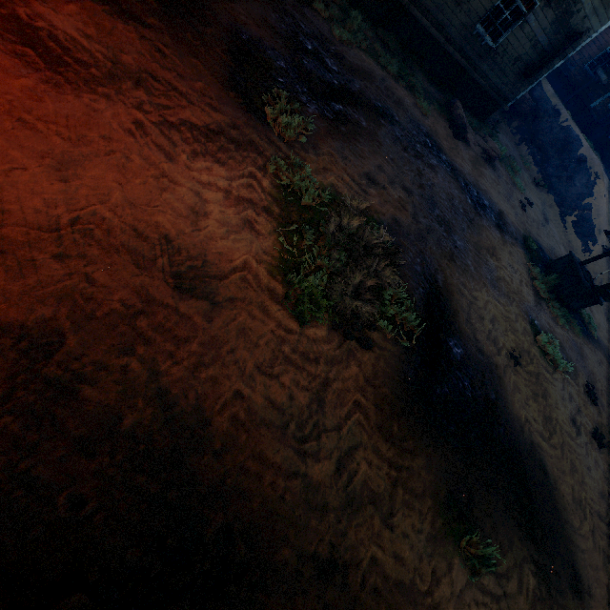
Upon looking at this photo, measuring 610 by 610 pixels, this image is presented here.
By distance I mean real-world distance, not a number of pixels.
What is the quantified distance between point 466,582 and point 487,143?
13.8m

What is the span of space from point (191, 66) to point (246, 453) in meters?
4.83

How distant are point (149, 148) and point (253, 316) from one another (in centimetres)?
209

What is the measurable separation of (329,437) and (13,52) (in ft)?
15.3

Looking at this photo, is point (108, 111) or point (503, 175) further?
point (503, 175)

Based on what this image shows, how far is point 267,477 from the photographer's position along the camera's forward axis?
2.61 metres

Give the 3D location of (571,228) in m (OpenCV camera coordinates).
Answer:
(13.92, -4.01, 15.94)

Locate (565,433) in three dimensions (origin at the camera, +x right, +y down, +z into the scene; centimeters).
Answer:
(546, 269, 639)

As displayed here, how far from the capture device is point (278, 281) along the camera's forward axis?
355 centimetres

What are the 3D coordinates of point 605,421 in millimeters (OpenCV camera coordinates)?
(7864, 3054, 7977)

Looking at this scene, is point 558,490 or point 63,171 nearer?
point 63,171

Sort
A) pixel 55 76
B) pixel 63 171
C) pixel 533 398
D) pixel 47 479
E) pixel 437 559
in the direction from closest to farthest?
pixel 47 479, pixel 63 171, pixel 55 76, pixel 437 559, pixel 533 398

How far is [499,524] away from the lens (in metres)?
4.06

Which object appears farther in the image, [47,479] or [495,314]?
[495,314]

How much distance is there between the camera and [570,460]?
6023mm

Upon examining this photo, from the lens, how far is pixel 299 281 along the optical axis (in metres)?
3.65

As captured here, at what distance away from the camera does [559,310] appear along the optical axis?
9312 mm

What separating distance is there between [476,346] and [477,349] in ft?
0.21

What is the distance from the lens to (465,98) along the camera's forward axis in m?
13.3

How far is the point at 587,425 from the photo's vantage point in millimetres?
7191

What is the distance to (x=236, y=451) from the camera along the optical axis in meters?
2.57

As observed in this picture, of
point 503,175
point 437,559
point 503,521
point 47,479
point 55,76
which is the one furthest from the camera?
point 503,175

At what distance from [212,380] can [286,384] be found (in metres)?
0.75
